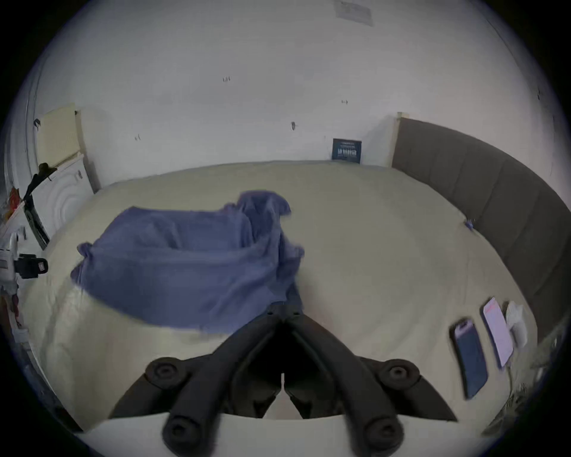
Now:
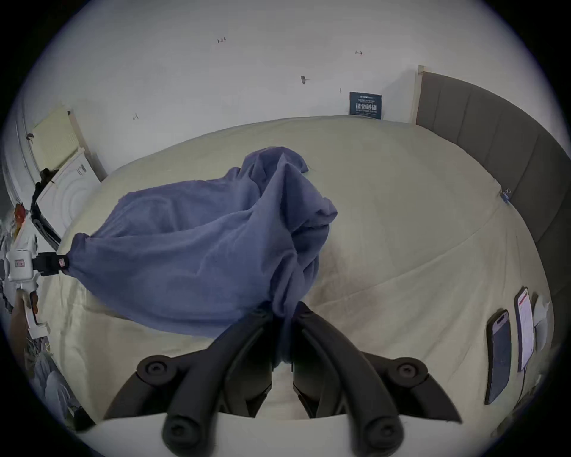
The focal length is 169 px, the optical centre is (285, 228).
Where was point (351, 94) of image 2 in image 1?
[335, 140]
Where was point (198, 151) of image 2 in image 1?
[195, 183]
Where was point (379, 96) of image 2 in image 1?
[359, 142]
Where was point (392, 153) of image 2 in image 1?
[363, 196]
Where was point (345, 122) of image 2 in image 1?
[327, 169]
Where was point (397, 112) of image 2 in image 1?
[375, 156]
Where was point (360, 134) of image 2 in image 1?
[338, 179]
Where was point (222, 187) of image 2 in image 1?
[221, 219]
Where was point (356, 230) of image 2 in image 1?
[326, 259]
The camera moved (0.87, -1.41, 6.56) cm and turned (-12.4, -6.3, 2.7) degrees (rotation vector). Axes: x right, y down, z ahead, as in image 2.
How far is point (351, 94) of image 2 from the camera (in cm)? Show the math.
Match in image 1: (335, 140)
Lens distortion: too large to triangulate
Estimated depth ≈ 60.5 cm
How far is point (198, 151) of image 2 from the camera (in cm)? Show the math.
Match in image 1: (195, 183)
Lens distortion: too large to triangulate
Estimated depth ≈ 51.9 cm
